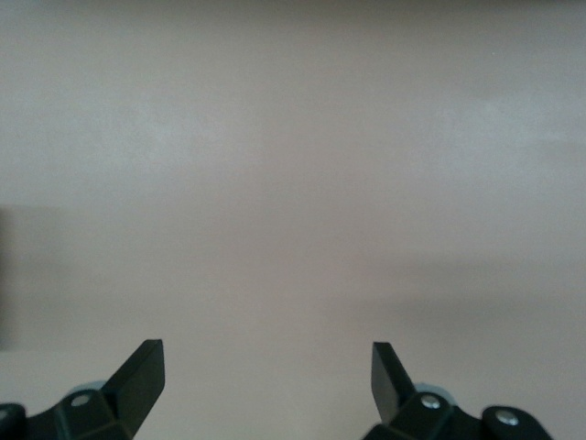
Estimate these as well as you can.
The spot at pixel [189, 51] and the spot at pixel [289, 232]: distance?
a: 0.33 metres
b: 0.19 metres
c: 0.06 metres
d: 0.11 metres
a
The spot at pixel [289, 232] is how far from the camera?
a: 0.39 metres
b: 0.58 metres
b
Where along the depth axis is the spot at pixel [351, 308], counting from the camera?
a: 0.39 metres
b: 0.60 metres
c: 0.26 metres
b
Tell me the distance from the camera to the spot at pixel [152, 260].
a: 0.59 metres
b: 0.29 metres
a
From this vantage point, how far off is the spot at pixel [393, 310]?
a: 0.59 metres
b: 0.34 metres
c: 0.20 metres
a
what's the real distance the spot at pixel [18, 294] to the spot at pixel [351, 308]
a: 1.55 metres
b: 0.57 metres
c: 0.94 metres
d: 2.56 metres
b
